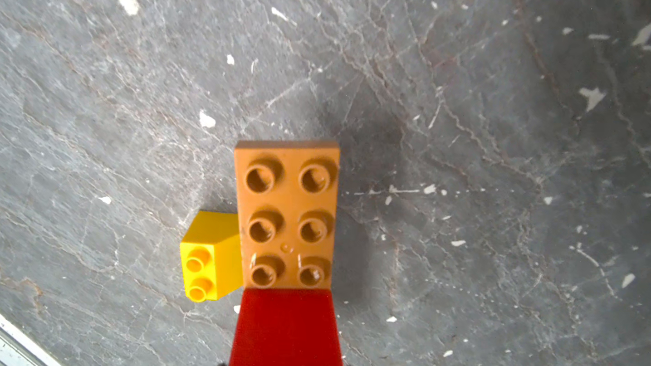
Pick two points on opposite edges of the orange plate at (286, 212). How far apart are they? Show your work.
True size ≈ 3.1 cm
Edges: (238, 214), (335, 216)
Apparent size = sqrt((335 - 238)^2 + (216 - 214)^2) = 97 px
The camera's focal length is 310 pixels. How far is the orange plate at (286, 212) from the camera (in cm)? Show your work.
Depth = focal length * true size / apparent size = 310 * 3.1 / 97 = 9.9 cm
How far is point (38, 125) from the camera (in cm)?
14.5
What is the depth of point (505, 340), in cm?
19.4
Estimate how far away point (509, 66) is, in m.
0.125
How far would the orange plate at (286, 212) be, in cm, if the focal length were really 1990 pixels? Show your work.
Depth = focal length * true size / apparent size = 1990 * 3.1 / 97 = 63.6 cm
